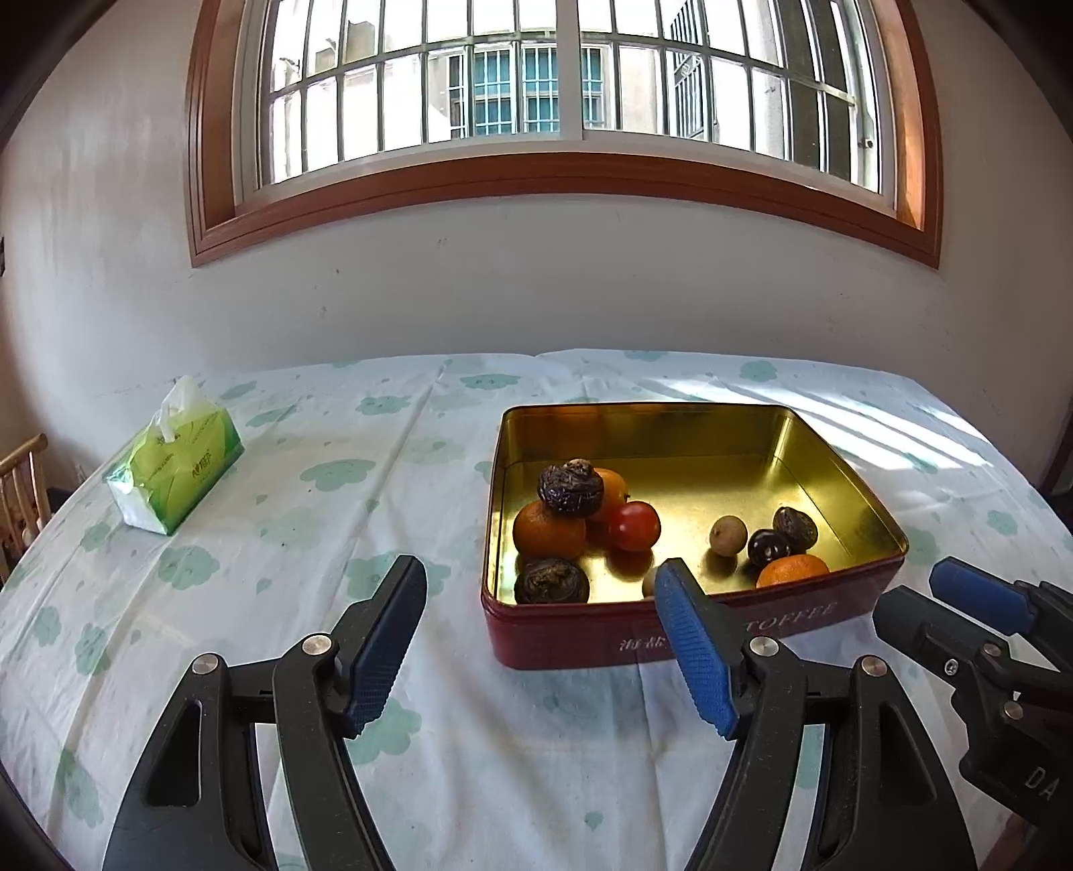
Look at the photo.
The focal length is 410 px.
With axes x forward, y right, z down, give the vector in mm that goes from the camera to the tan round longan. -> 225, 113, 48
